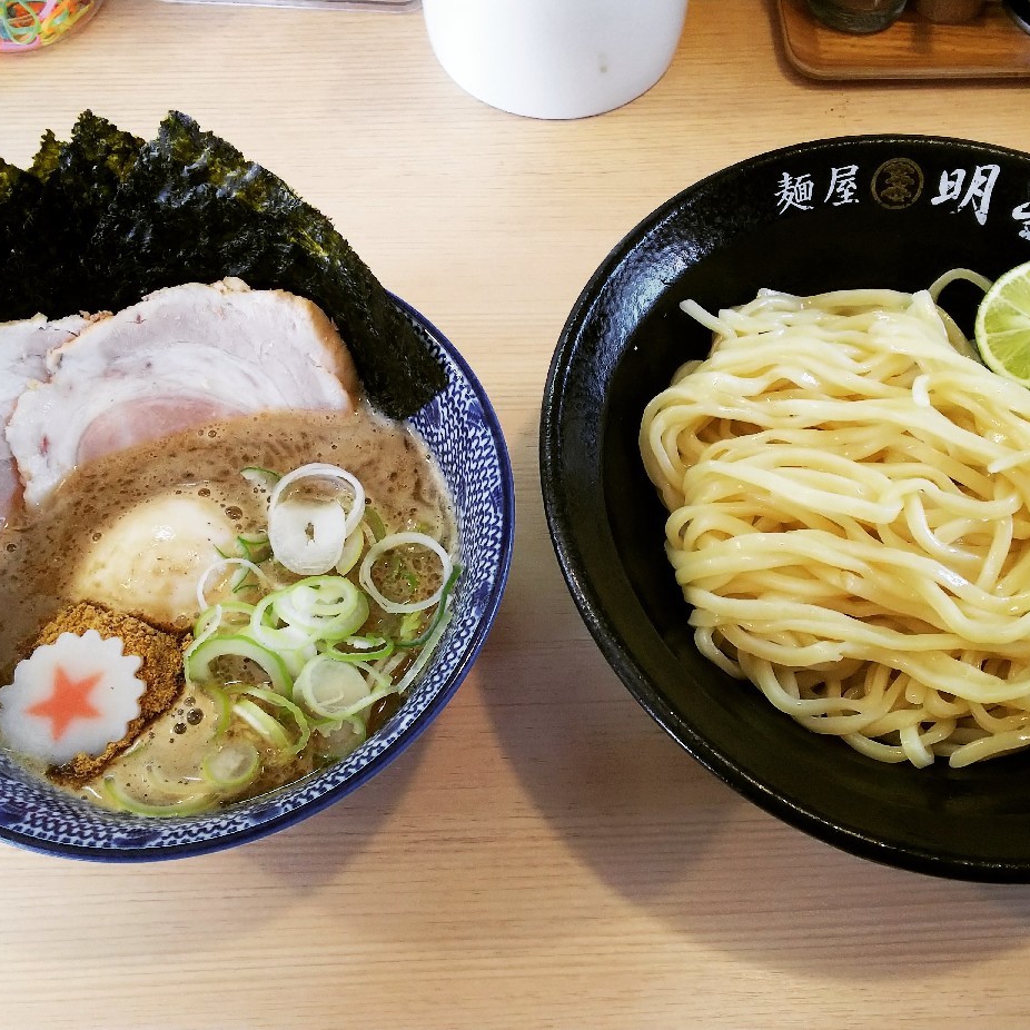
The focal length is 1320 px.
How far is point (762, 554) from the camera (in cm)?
35.9
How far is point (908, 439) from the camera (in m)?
0.373
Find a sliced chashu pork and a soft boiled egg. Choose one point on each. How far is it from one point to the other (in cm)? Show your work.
Sliced chashu pork: at (176, 375), depth ≈ 39.3 cm
Soft boiled egg: at (157, 557), depth ≈ 38.0 cm
Gap in the image plane ≈ 5.4 cm
Depth gap = 39.3 - 38.0 = 1.3 cm
Distance = √(gap in the image plane² + depth gap²) = √(5.4² + 1.3²) = 5.6 cm
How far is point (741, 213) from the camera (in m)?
0.385
